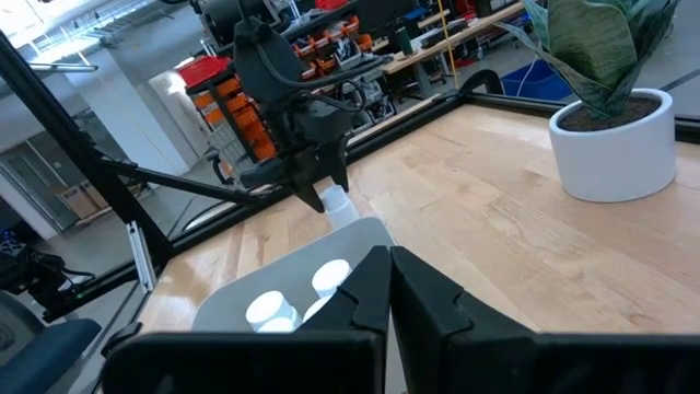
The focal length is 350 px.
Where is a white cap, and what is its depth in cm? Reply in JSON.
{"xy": [331, 274], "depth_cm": 29.8}
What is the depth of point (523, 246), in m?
0.333
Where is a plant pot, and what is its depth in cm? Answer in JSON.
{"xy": [616, 162], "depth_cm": 30.8}
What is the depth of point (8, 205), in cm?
441.9
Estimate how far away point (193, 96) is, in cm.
291.2
